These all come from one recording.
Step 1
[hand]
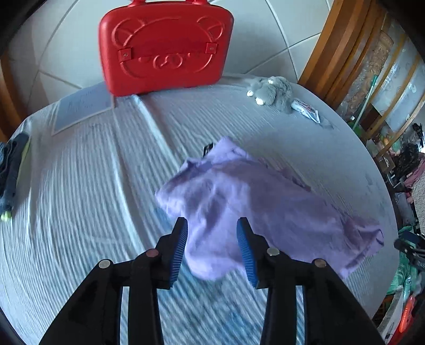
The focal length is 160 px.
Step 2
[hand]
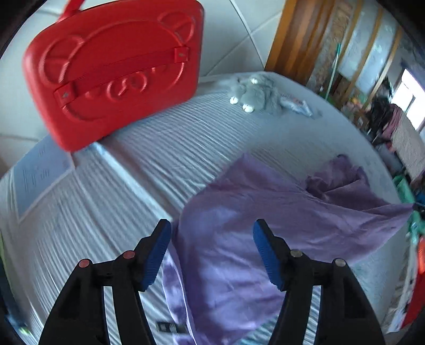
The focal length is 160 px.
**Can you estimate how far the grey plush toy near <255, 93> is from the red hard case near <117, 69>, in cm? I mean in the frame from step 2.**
Around 28.1 centimetres.

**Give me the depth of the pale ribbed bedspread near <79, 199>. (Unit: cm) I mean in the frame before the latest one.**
Depth: 20.0 centimetres.

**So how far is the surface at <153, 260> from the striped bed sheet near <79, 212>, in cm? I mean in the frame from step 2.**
It comes to 18.9 centimetres.

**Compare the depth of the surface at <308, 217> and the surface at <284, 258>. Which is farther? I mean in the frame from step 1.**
The surface at <308, 217> lies farther out.

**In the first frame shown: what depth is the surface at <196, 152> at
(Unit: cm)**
The camera is 27.8 centimetres from the surface at <196, 152>.

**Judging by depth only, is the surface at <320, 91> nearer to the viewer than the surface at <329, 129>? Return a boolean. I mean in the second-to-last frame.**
false

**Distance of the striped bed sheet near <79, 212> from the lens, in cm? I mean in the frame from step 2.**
Looks like 18.0 centimetres.

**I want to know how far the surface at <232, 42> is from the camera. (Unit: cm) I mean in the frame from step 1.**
That's 53.1 centimetres.

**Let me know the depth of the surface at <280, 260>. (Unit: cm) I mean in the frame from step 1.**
Close to 7.0 centimetres.

